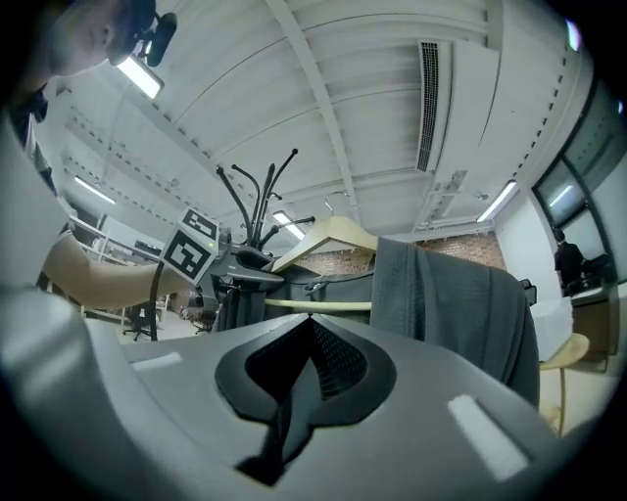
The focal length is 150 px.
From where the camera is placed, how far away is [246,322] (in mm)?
222

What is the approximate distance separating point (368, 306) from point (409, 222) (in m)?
3.625

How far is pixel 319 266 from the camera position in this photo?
11.576 ft

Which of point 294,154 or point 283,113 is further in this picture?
point 283,113

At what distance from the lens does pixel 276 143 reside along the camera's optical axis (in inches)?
59.91

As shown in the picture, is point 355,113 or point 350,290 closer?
point 350,290

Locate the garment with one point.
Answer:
[451,293]

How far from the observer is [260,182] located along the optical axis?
2.125 meters

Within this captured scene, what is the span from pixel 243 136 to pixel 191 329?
5195 mm

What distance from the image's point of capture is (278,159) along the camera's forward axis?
175.1 cm

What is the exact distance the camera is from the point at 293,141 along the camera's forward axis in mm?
1505

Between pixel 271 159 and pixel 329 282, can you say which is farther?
pixel 271 159

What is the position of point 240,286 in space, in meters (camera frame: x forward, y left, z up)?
(0.225, 0.119, -0.067)

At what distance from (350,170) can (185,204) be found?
10.802ft

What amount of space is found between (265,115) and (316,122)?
0.551 m

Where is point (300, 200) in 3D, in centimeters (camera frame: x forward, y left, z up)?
(251.4, 21.3, 80.4)

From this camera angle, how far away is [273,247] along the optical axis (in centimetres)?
430.6

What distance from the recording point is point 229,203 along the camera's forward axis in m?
2.572
